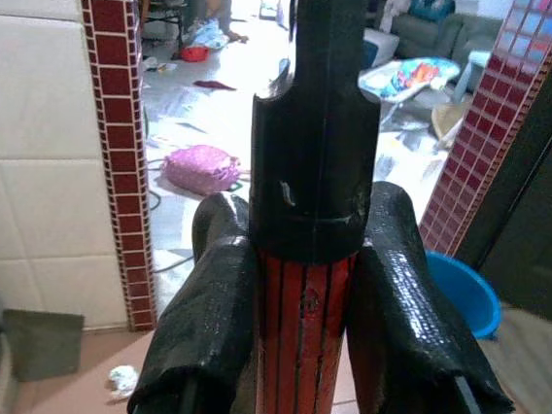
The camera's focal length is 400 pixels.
From where the picture was taken, the point at x=309, y=262 is about 71 millimeters away.
The camera is separated from the point at x=527, y=30 by 916 millimeters.
The straight-line distance between the point at x=528, y=399 and the point at x=45, y=8 is 1291 millimeters.
Looking through the camera, the point at x=226, y=240 is about 78 millimeters away.
